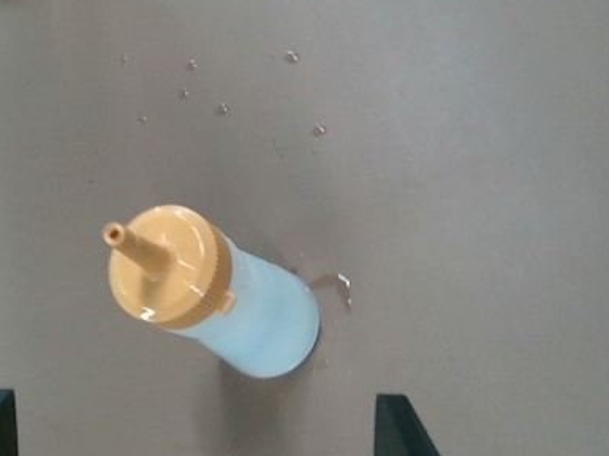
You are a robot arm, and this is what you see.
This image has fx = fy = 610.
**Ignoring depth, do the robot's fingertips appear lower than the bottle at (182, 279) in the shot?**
Yes.

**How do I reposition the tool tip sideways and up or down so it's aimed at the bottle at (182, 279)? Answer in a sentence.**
In the wrist camera view, aligning the jaws with the bottle at (182, 279) takes a move of 13 mm to the left and 8 mm up.

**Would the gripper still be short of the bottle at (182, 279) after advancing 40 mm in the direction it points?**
yes

